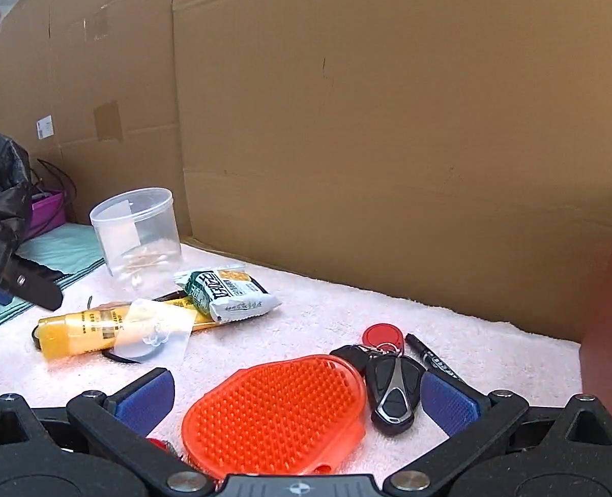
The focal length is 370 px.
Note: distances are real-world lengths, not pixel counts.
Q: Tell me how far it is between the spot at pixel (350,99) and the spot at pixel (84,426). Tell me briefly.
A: Around 334 mm.
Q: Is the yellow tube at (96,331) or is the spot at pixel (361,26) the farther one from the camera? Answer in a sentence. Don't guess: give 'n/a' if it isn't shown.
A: The spot at pixel (361,26) is the farther one.
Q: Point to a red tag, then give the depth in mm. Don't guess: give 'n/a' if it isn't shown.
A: (383,337), 278 mm
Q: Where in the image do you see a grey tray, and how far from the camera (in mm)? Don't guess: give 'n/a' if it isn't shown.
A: n/a
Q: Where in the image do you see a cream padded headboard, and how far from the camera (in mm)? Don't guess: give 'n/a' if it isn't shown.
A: n/a
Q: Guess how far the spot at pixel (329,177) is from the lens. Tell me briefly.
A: Depth: 375 mm.
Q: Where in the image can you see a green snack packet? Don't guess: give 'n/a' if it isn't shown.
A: (228,296)
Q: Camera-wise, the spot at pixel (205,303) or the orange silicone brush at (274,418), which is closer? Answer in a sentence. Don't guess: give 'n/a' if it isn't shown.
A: The orange silicone brush at (274,418) is closer.
